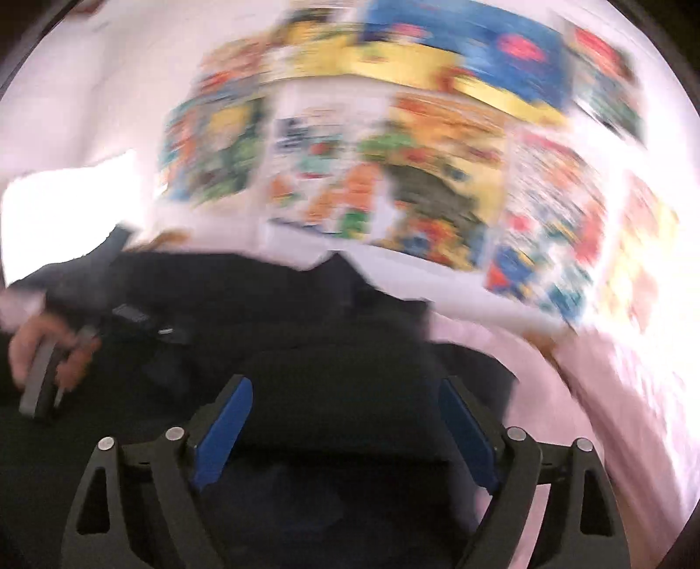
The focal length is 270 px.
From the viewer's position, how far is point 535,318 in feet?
1.606

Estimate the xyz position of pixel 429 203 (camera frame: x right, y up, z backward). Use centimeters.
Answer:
(17.0, 20.0, -49.8)

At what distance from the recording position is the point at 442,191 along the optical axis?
480 mm

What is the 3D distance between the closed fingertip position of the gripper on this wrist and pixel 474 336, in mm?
372

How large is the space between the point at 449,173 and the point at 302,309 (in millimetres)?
386

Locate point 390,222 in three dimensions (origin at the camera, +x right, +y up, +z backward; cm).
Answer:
(9.4, 16.8, -54.2)

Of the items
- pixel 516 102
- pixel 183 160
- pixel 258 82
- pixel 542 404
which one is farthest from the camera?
pixel 183 160

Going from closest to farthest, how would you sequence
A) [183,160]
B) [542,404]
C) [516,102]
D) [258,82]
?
[542,404] → [516,102] → [258,82] → [183,160]

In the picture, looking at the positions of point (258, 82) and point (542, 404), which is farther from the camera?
point (258, 82)

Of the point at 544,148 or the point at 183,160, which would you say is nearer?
the point at 544,148

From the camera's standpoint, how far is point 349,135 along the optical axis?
49.7 cm

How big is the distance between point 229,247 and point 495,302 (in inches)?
27.47

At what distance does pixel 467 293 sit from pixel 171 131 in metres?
1.030

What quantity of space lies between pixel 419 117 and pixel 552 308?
1.640ft

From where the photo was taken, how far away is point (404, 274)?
1.869 ft

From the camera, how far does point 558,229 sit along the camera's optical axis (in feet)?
1.356

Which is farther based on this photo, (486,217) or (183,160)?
(183,160)

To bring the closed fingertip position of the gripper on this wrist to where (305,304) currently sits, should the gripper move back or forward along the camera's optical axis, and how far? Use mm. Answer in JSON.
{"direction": "forward", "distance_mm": 287}

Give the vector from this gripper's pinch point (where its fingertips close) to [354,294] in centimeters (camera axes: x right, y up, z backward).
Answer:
(1.3, 4.9, -32.8)

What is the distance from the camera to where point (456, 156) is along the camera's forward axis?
443 millimetres

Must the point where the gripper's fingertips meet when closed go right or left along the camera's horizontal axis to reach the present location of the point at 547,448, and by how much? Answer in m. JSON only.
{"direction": "right", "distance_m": 0.065}

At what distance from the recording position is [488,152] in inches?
16.42

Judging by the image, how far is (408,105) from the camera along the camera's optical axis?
43.2 centimetres

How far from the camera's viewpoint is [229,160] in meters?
0.605

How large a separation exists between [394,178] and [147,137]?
97.7cm

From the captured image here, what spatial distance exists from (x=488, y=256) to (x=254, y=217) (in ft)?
1.845

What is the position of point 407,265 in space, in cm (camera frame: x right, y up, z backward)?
(13.2, 7.8, -56.2)
